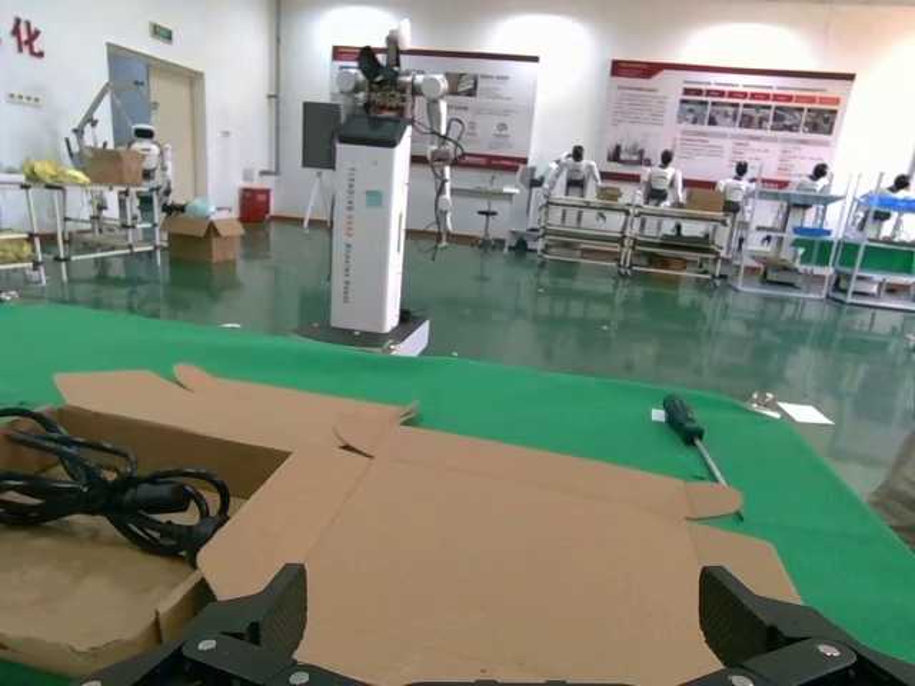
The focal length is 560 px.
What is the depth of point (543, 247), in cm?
639.7
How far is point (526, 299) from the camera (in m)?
4.75
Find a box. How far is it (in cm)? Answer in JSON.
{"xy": [195, 239], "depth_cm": 528.9}
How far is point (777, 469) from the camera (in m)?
0.58
